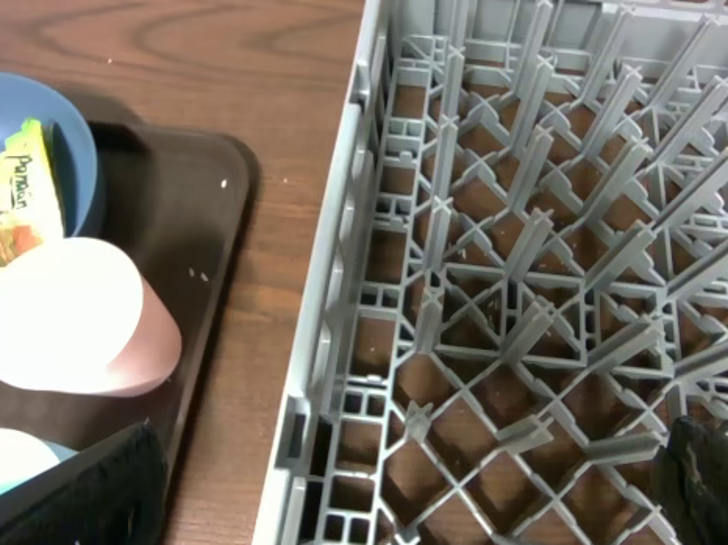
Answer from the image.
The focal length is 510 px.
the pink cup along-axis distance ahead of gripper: 13.0 centimetres
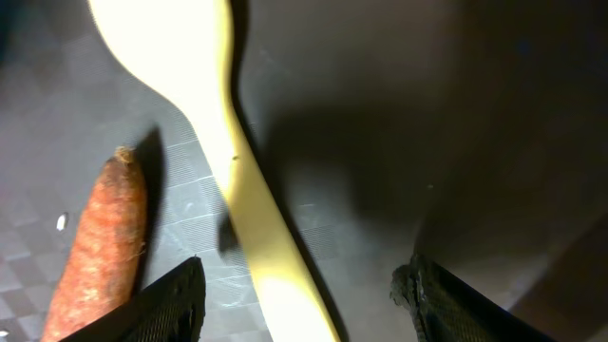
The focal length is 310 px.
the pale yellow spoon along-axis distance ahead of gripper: 2.1 centimetres
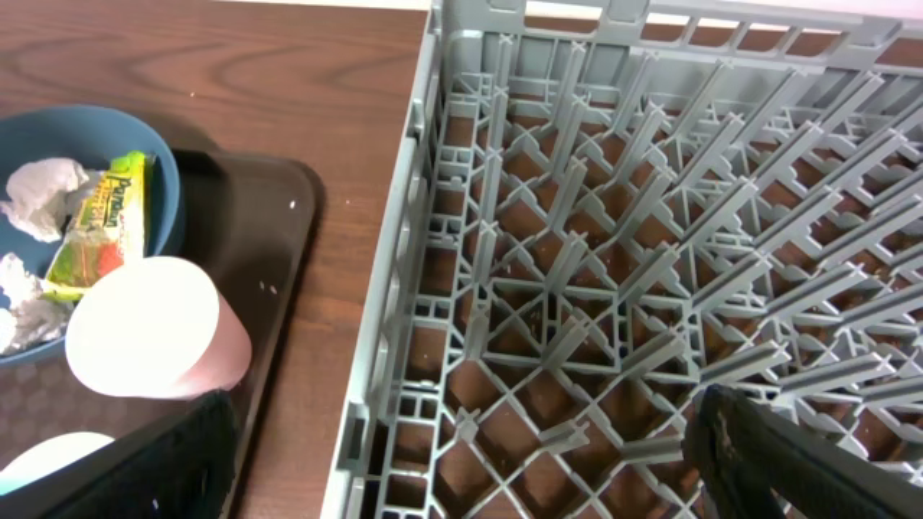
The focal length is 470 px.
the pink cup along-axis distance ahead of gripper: 12.9 centimetres
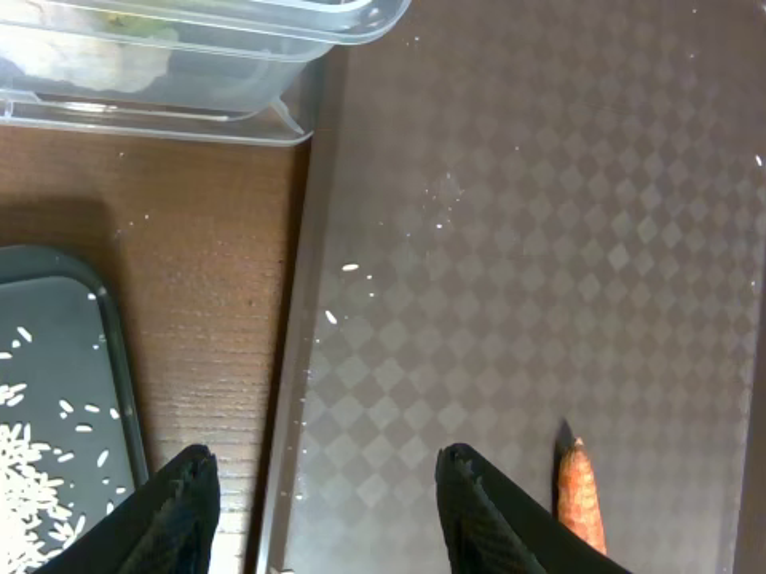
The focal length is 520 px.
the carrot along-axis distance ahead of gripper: 10.3 centimetres
